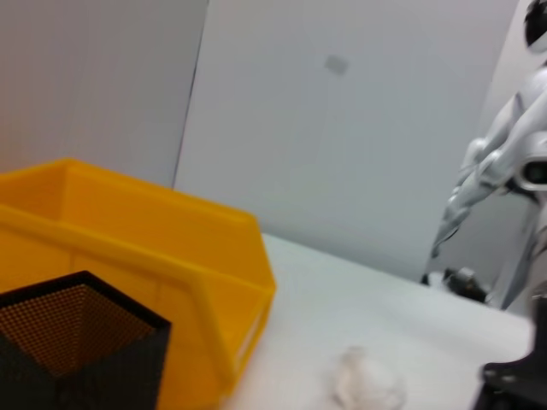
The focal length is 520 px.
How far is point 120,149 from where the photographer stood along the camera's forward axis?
0.631 meters

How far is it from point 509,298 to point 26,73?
1.907m

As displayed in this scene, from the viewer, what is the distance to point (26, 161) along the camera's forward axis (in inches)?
18.77

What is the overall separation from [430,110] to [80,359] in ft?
1.874

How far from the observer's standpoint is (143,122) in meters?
0.666

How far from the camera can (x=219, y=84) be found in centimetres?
76.3

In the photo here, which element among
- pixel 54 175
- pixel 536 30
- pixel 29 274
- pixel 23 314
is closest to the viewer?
pixel 23 314

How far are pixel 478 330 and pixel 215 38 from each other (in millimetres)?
522

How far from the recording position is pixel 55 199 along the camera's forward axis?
465 mm

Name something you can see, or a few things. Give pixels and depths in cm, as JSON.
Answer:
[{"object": "trash can", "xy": [154, 255], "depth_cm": 32.9}, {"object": "paper ball", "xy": [367, 384], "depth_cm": 41.5}, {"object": "pen holder", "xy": [76, 350], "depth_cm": 32.2}]

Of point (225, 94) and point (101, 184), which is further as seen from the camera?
point (225, 94)

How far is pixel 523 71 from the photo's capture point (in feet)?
7.477

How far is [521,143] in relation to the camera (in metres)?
1.705

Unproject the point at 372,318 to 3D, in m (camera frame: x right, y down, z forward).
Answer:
(0.118, 0.125, 0.589)

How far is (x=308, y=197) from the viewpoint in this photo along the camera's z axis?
0.778 m

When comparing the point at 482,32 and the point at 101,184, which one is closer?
the point at 101,184

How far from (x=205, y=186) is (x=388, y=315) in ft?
1.132

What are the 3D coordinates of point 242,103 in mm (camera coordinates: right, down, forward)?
(-37, -152, 763)
